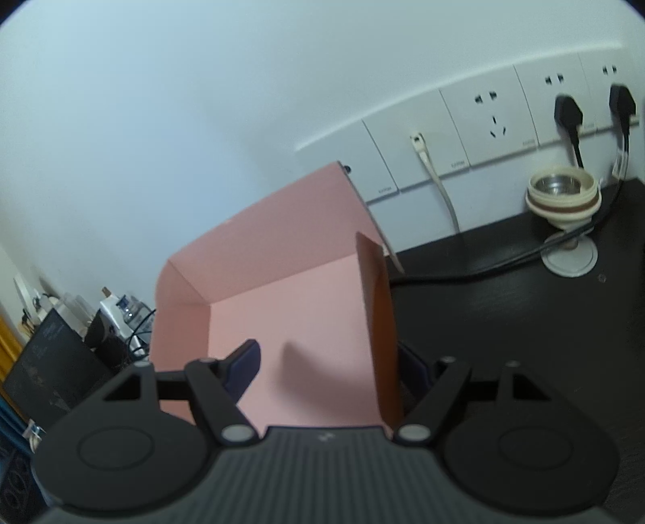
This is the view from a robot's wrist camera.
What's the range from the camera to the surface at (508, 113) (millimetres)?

~224 mm.

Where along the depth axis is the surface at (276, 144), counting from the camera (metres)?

~0.320 m.

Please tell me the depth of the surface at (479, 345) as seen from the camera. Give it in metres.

~0.206 m.

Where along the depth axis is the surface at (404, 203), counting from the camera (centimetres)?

~32.8 cm.

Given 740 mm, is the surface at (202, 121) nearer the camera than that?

Yes.

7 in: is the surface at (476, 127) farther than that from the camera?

Yes.

